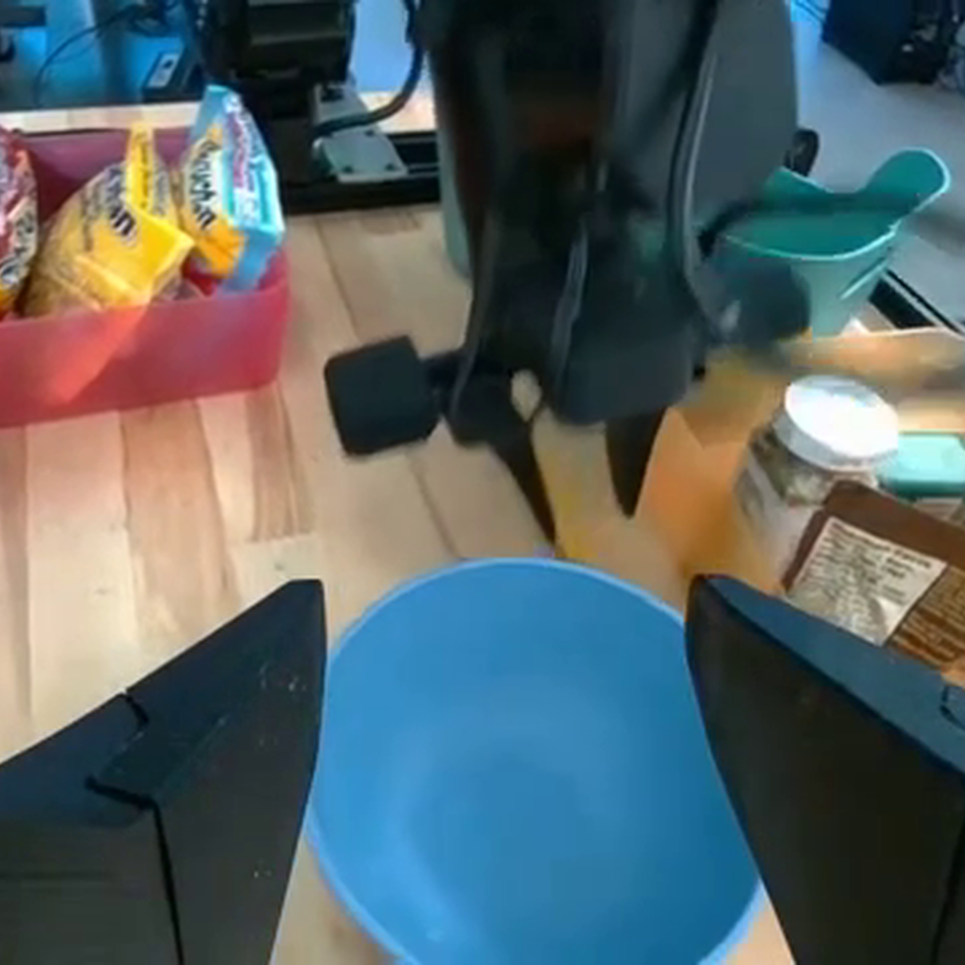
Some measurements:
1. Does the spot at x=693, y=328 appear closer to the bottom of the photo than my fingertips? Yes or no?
No.
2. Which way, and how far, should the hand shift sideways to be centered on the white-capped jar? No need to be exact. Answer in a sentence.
The TCP must translate sideways to align with the white-capped jar, by 133 mm right.
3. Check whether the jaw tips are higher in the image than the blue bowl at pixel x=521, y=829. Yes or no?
Yes.
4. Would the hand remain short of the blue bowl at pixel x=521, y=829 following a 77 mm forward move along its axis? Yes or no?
yes
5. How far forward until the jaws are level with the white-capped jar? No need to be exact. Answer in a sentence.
Measured along the approach axis, the fingertips are short of the white-capped jar by 217 mm.
